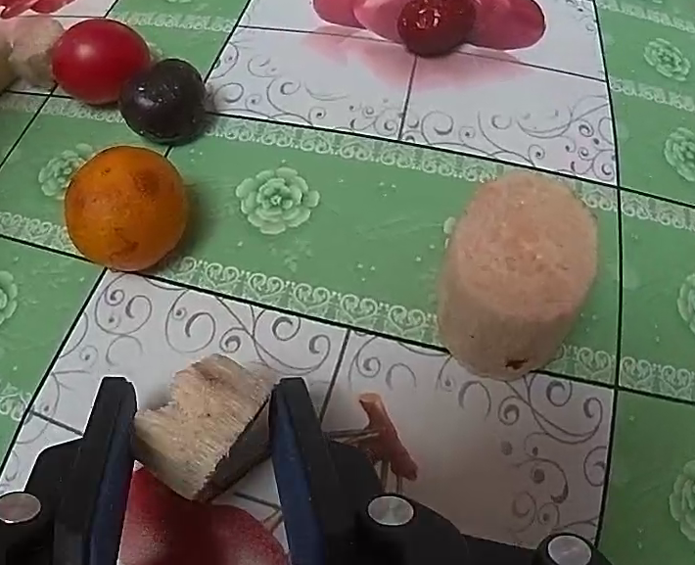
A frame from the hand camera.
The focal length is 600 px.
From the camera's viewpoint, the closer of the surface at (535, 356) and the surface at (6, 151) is the surface at (535, 356).
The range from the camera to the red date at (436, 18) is 0.18 m.
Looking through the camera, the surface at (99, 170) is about 0.14 m away.
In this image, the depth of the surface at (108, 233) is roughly 0.13 m.
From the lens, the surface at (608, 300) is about 0.15 m away.
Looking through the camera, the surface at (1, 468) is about 0.12 m away.
